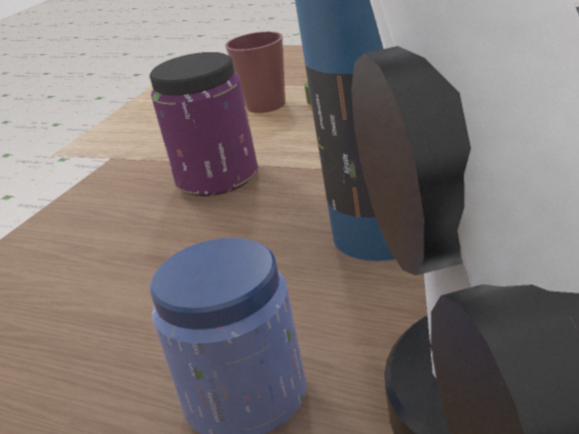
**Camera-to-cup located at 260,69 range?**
85.7 cm

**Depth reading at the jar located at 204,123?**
68.0 cm

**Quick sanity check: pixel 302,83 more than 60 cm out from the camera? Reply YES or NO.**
YES

